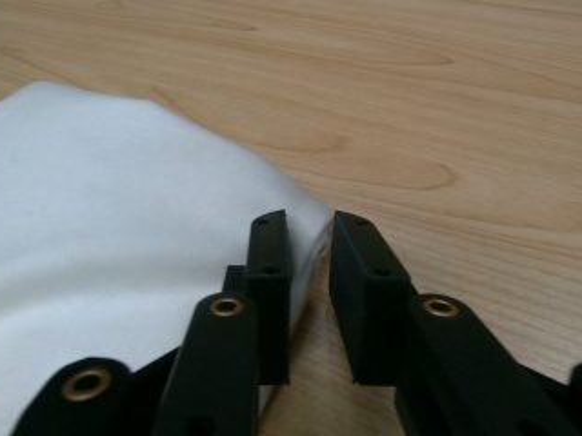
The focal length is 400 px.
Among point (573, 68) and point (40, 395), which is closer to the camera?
point (40, 395)

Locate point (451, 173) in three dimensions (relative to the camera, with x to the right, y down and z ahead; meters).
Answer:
(0.057, -0.016, 0.143)

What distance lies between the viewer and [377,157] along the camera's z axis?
0.15 meters

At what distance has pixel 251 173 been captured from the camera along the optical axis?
118mm

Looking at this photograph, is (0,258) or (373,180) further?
(373,180)

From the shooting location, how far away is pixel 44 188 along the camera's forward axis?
123mm

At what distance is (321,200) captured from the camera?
5.44 inches

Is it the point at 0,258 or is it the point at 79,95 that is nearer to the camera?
the point at 0,258

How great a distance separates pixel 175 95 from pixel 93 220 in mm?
96

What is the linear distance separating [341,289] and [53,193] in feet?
0.31

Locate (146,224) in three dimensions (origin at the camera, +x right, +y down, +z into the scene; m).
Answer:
(-0.039, 0.002, 0.104)

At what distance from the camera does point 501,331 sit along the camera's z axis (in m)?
0.11

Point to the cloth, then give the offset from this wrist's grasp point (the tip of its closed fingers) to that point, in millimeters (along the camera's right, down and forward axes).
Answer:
[68,264], offset (-59, 3, -17)

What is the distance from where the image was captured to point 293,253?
0.11 m

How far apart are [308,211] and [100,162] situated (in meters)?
0.07

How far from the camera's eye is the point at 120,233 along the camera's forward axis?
0.10 m

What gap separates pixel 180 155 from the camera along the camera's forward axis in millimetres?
123

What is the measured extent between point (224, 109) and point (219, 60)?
37 millimetres
